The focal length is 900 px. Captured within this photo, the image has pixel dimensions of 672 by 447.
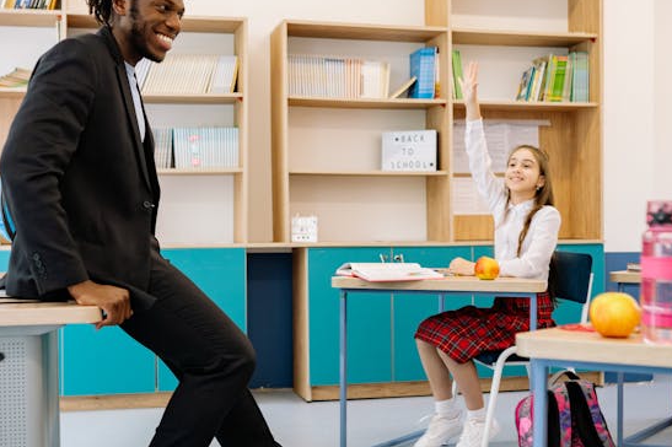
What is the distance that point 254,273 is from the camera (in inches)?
195

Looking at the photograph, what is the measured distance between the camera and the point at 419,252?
4.78m

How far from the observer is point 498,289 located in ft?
9.86

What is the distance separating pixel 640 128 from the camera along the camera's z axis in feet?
17.5

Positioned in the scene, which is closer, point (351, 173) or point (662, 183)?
point (351, 173)

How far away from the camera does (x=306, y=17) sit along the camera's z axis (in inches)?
201

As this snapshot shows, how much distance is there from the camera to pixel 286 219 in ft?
15.4

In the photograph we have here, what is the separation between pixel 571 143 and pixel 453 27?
1074mm

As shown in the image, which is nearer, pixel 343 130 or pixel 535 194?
pixel 535 194

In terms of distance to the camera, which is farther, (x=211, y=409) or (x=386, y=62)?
(x=386, y=62)

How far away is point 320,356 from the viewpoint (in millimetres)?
4644

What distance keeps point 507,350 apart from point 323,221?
211cm

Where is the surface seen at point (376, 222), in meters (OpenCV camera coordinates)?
(0.23, 0.00, 5.16)

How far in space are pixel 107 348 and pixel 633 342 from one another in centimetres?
334

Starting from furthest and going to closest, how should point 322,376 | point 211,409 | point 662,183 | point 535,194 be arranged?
1. point 662,183
2. point 322,376
3. point 535,194
4. point 211,409

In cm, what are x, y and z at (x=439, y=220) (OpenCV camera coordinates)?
(58, -2, 502)

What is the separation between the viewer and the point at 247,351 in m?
2.28

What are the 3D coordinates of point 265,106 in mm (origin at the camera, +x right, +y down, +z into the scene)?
(-394, -659, 5029)

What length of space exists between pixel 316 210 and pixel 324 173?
332mm

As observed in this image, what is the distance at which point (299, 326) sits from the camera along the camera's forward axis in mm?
4861

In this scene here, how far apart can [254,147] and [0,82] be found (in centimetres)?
137

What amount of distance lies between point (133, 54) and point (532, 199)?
186cm

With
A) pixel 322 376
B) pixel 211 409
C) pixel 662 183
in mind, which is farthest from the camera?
pixel 662 183
